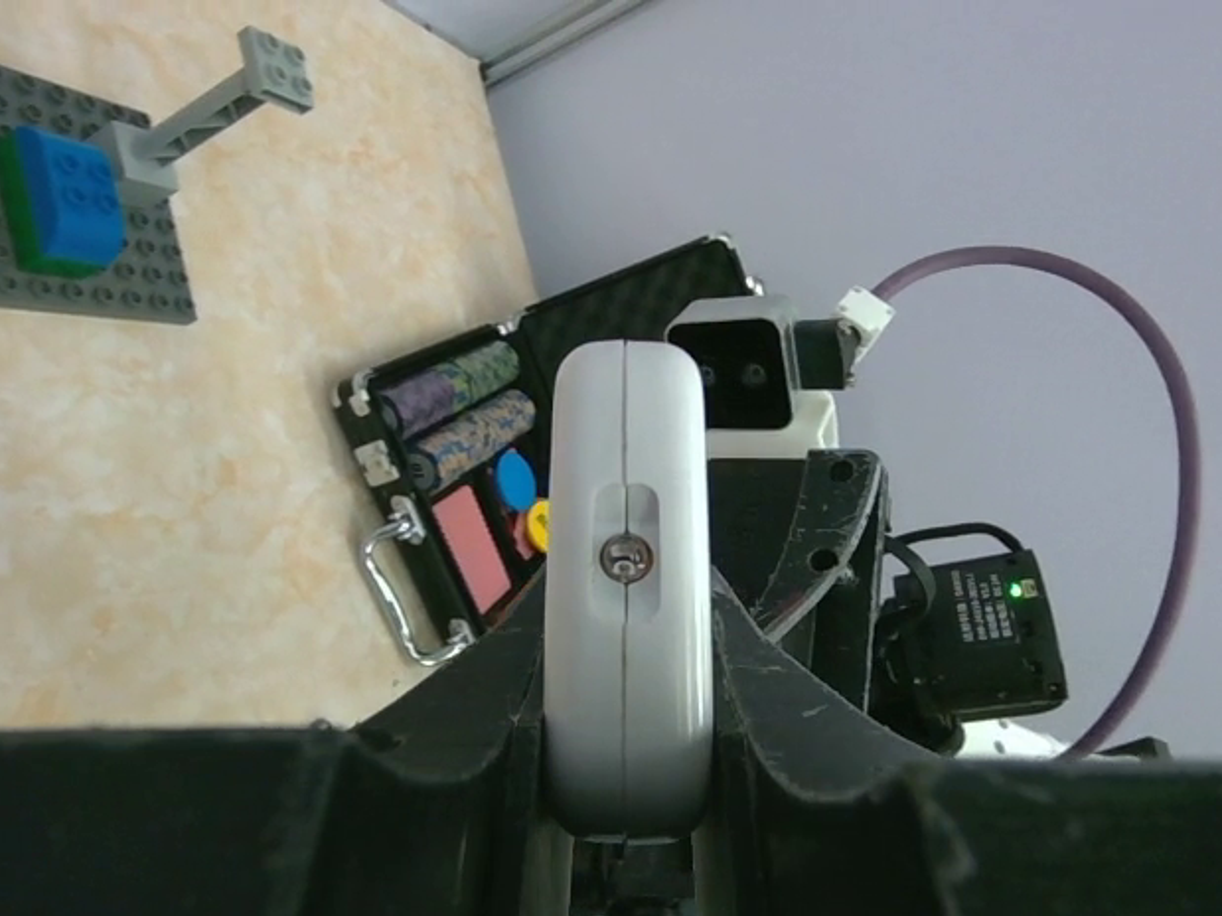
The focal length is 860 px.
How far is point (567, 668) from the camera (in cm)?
9.3
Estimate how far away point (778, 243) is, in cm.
84.8
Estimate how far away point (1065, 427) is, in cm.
75.5
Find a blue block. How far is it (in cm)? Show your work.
Pixel: (66, 176)
Endpoints: (59, 134), (88, 265)
Apparent span = sqrt((88 - 59)^2 + (265 - 134)^2) = 134 px
True span ≈ 6.2 cm
Depth = focal length * true span / apparent span = 860 * 6.2 / 134 = 39.8 cm
